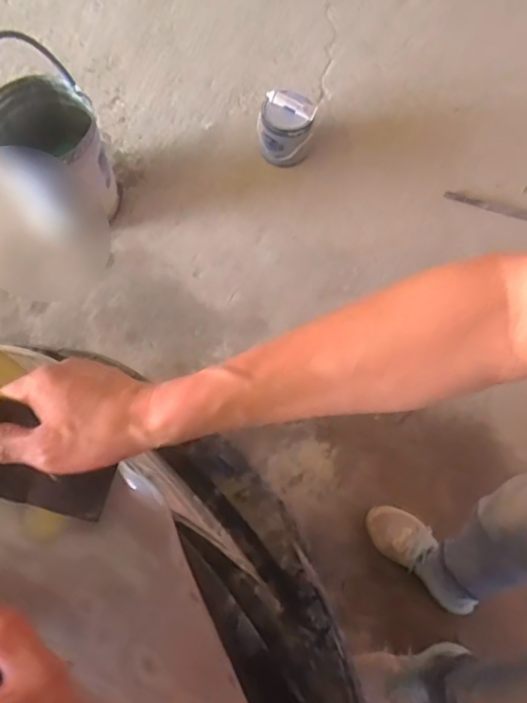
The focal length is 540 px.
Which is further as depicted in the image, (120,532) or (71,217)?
(71,217)

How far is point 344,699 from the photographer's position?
0.731 metres

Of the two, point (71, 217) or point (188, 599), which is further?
point (71, 217)

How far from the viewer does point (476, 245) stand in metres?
1.735

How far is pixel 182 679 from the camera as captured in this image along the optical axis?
1.278 feet

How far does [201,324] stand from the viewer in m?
1.645

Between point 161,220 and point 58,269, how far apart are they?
1.117 feet

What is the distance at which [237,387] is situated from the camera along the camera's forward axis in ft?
1.203

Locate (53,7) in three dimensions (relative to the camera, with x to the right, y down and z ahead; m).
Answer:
(-0.783, -1.282, 1.985)

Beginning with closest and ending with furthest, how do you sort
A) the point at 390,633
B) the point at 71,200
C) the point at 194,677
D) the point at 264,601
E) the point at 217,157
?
1. the point at 194,677
2. the point at 264,601
3. the point at 390,633
4. the point at 71,200
5. the point at 217,157

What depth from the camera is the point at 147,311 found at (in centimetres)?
161.6

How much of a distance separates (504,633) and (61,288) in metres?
1.469

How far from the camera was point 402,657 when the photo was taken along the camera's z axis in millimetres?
1244

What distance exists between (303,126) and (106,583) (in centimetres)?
150.6

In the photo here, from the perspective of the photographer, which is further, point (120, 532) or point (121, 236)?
point (121, 236)

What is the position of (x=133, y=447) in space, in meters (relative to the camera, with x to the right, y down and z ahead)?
(-0.089, 0.065, 0.372)

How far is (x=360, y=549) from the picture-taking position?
1396mm

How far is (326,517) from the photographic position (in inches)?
54.67

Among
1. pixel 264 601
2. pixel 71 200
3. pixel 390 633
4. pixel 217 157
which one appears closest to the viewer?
pixel 264 601

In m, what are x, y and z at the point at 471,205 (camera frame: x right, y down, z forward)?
(0.675, -0.475, 1.759)

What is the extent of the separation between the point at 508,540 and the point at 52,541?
2.360 feet

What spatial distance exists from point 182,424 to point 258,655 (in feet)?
1.170

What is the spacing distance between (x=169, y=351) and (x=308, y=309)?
426mm
